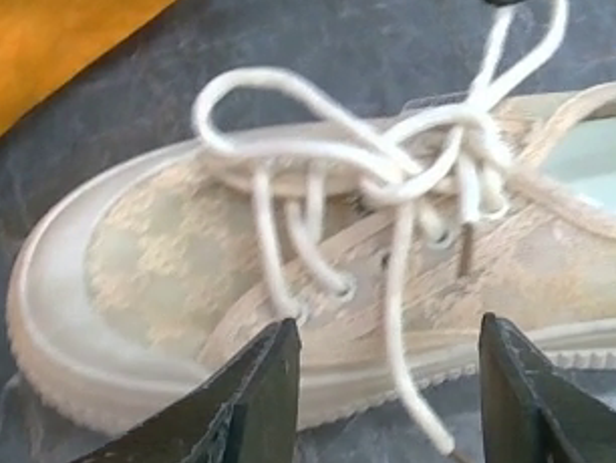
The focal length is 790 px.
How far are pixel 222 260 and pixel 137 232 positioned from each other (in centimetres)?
2.7

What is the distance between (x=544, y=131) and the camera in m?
0.208

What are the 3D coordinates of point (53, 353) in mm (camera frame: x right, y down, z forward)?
(-71, 35, 232)

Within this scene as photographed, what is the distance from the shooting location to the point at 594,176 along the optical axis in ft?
0.759

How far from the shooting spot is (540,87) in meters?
0.295

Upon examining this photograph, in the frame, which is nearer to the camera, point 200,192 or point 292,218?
point 292,218

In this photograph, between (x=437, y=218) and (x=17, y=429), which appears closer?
(x=437, y=218)

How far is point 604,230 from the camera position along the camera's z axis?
188 millimetres

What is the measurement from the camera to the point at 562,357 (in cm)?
23.6

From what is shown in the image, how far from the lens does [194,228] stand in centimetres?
25.4

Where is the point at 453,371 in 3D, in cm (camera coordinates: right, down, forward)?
(4.3, 4.1, 23.0)

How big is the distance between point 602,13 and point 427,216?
15.7cm

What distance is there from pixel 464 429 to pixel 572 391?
0.494 feet

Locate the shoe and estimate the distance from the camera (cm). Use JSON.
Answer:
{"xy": [427, 238], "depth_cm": 20.5}

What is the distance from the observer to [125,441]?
92mm

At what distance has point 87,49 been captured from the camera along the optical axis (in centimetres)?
30.6

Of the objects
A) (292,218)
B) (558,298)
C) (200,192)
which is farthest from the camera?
(200,192)

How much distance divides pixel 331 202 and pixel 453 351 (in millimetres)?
55
